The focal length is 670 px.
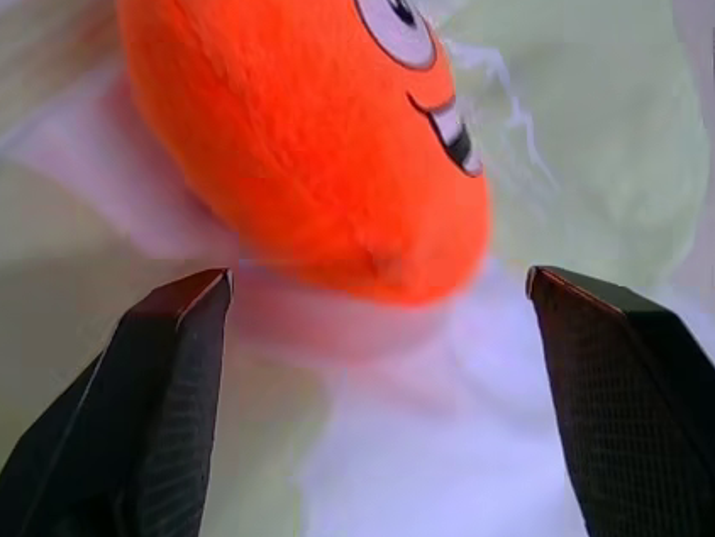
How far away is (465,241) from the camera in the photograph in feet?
0.399

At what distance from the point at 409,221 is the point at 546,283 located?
23mm

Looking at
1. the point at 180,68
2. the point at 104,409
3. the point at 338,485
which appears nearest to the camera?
the point at 104,409

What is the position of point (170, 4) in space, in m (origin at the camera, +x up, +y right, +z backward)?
(0.037, -0.026, -0.091)

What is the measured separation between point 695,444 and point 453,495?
0.094 metres

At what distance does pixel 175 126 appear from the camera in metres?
0.099

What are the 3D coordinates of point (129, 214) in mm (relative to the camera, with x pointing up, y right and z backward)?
(9, -39, -114)

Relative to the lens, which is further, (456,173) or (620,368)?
(456,173)

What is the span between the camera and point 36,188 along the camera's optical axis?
0.106m

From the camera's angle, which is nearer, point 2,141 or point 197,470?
point 197,470

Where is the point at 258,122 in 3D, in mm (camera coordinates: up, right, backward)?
(21, -14, -94)

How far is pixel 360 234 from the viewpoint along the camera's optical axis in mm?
104

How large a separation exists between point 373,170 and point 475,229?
3.0cm

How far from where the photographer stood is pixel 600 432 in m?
0.081

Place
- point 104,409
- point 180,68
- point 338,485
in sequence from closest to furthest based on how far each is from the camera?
point 104,409, point 180,68, point 338,485

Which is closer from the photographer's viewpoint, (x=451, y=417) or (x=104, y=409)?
(x=104, y=409)

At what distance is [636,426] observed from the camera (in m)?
0.072

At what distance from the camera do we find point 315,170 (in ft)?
0.323

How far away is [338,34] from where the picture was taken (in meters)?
0.102

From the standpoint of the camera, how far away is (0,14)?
0.112 meters

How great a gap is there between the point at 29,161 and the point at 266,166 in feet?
0.139

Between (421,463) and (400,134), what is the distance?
0.075 metres

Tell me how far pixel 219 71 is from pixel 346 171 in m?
0.024
